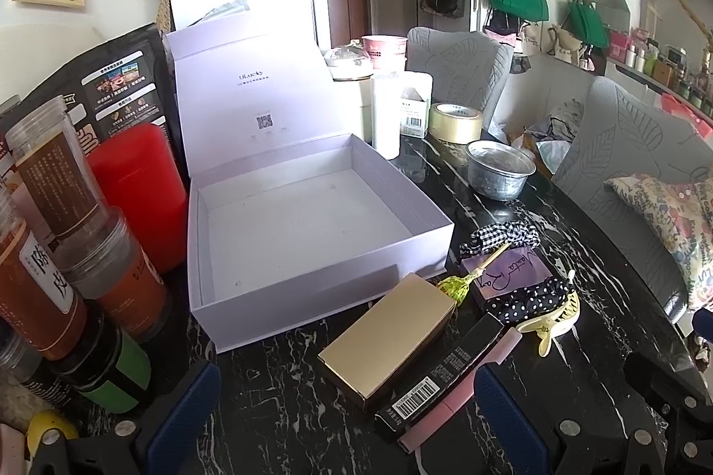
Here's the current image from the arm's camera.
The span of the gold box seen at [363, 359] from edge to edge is 4.6 cm.
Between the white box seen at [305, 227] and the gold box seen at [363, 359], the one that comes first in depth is the gold box.
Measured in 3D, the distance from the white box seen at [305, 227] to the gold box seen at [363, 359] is 19.0 cm.
